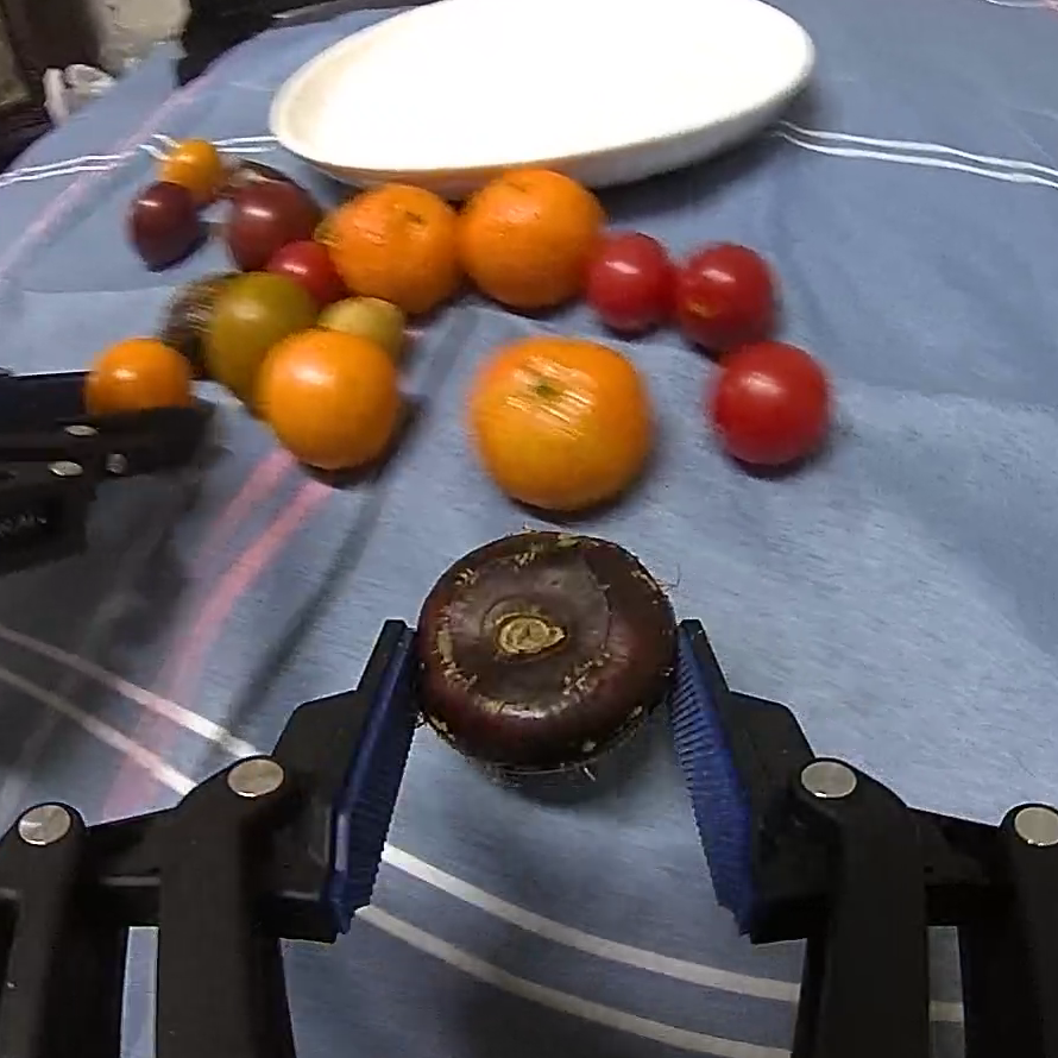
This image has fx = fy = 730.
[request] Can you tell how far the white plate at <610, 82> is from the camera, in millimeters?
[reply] 332 mm.
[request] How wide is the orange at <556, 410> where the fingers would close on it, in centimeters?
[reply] 4.3 cm.
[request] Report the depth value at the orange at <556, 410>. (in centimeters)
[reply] 16.4 cm.
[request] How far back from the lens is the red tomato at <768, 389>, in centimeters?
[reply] 16.4 cm.
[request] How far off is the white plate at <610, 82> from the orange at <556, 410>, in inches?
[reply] 9.7 in.
